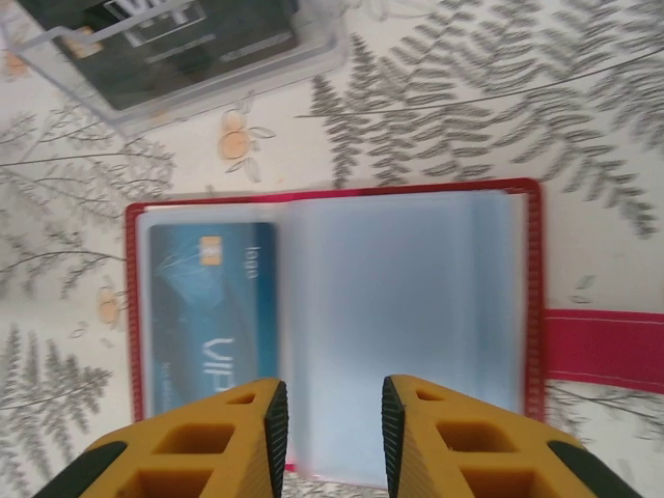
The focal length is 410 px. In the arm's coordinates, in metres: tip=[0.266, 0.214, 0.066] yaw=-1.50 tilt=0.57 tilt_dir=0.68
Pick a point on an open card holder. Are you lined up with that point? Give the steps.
Open card holder: at (415, 311)
Where the gripper would land: (382, 350)
Offset right in the picture ≈ 0.011 m
Offset up in the picture ≈ 0.013 m
Picture right, in the arm's axes = (cos(yaw), sin(yaw)) = (cos(-1.50), sin(-1.50)) = (0.071, -0.997)
Picture up, in the arm's axes = (-sin(yaw), cos(yaw)) = (0.997, 0.071)
Move = offset right × picture right + offset up × picture up = 0.011 × (0.071, -0.997) + 0.013 × (0.997, 0.071) = (0.014, -0.010) m
Goal = tip + move = (0.266, 0.214) + (0.014, -0.010) = (0.280, 0.204) m
Length of the move = √(0.014² + (-0.010)²) = 0.017 m
Lined up (within 0.02 m)? 0.017 < 0.02, so yes
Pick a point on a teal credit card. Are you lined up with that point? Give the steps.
Teal credit card: at (213, 311)
Where the gripper would land: (382, 350)
Offset right in the picture ≈ -0.065 m
Offset up in the picture ≈ 0.011 m
Picture right, in the arm's axes = (cos(yaw), sin(yaw)) = (cos(-1.50), sin(-1.50)) = (0.071, -0.997)
Picture up, in the arm's axes = (-sin(yaw), cos(yaw)) = (0.997, 0.071)
Move = offset right × picture right + offset up × picture up = -0.065 × (0.071, -0.997) + 0.011 × (0.997, 0.071) = (0.006, 0.066) m
Goal = tip + move = (0.266, 0.214) + (0.006, 0.066) = (0.272, 0.280) m
Length of the move = √(0.006² + 0.066²) = 0.066 m
Lined up (within 0.02 m)? 0.066 ≥ 0.02, so no
